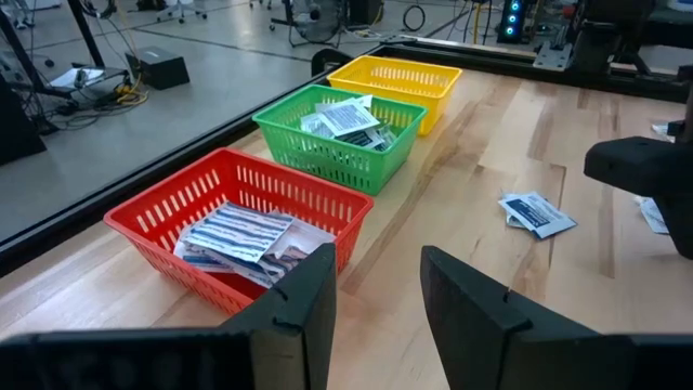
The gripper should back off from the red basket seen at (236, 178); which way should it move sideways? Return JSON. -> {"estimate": "right"}
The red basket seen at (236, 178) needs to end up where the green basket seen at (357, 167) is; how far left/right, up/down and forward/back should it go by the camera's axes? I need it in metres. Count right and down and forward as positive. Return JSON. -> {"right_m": 0.108, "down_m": -0.011, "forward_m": 0.014}
